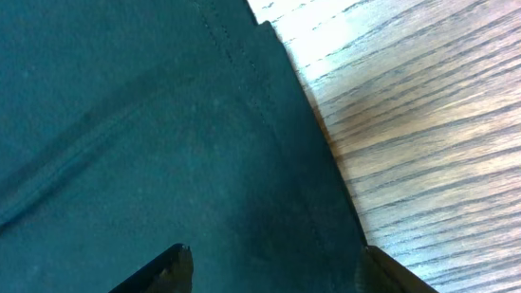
Are my finger tips less than 60 mm off from the dark cloth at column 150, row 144? (Y/N)
N
